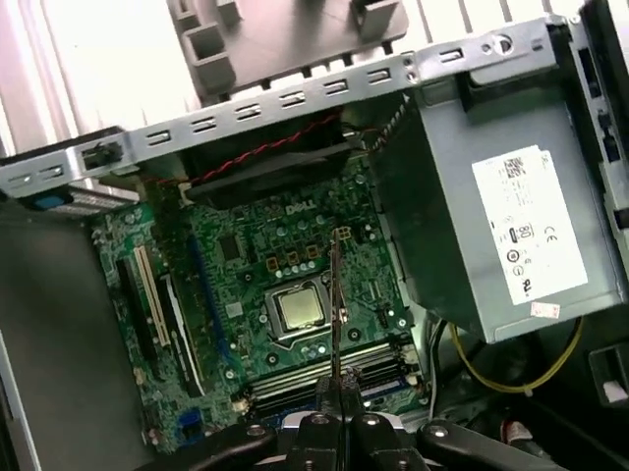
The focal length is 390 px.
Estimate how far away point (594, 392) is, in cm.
20.9
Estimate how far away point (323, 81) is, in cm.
18.7
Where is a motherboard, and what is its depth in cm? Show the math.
Position in the image: (221, 291)
Endpoints: (119, 324), (396, 277)
Size in the image = sqrt((396 - 119)^2 + (324 - 277)^2) = 281 px
Real size ≈ 24.6 cm
Distance = focal length * real size / size in the image = 390 * 24.6 / 281 = 34.1 cm
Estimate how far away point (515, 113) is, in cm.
20.4
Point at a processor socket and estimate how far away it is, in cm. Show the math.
Position in the image: (298, 304)
Endpoints: (292, 282), (305, 337)
Size in the image = sqrt((305 - 292)^2 + (337 - 282)^2) = 57 px
Real size ≈ 4.9 cm
Distance = focal length * real size / size in the image = 390 * 4.9 / 57 = 33.5 cm
